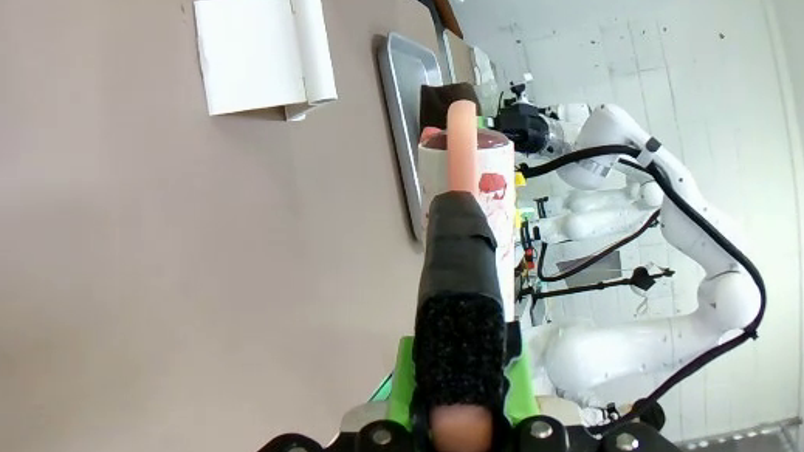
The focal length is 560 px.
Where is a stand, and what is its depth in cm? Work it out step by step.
Pixel: (254, 53)
Endpoints: (201, 61), (328, 40)
Apparent span = sqrt((328 - 201)^2 + (61 - 40)^2) = 129 px
Physical span: about 11.1 cm
Depth = focal length * physical span / apparent span = 560 * 11.1 / 129 = 48.2 cm
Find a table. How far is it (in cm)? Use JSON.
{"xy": [78, 195], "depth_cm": 30.4}
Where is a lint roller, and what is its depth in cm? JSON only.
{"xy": [315, 44], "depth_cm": 46.9}
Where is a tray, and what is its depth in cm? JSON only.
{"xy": [398, 116], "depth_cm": 84.6}
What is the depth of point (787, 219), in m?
3.202
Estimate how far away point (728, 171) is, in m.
3.335
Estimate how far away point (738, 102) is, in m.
3.265
